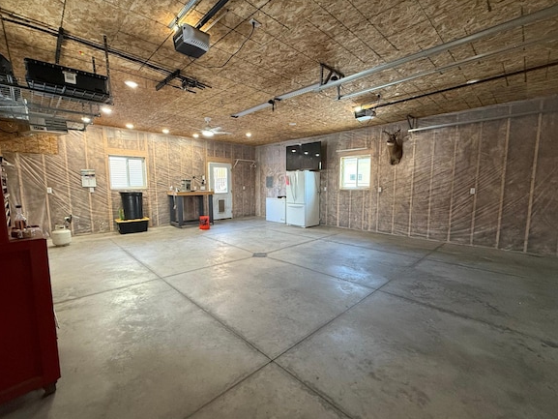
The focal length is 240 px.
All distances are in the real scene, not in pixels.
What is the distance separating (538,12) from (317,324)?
11.3 ft

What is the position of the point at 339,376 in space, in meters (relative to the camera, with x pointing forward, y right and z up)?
(1.73, 0.44, -1.22)

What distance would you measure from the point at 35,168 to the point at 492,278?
9.51 metres

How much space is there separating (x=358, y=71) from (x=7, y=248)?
4.09m

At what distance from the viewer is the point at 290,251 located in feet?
16.5

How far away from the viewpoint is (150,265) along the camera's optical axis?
4118mm

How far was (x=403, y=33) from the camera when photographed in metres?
2.63

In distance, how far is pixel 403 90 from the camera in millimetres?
4211

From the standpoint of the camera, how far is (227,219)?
9.54 metres

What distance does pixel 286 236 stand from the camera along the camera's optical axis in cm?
644

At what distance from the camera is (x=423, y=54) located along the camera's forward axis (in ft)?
8.97

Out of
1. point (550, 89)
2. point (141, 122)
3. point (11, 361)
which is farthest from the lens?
point (141, 122)

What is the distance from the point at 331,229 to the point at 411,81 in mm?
4453

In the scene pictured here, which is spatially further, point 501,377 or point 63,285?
point 63,285

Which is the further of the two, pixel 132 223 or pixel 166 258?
pixel 132 223

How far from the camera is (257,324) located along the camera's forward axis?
2388 mm

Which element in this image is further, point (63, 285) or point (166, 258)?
point (166, 258)

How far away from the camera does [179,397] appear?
156 cm

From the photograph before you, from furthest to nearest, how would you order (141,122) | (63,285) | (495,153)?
1. (141,122)
2. (495,153)
3. (63,285)

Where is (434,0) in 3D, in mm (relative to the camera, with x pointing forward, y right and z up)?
(2165, 1397, 1871)

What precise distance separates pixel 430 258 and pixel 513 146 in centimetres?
290

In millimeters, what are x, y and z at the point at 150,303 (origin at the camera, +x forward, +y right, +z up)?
(2813, -1505, -1101)

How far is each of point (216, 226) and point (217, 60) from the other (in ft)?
18.2
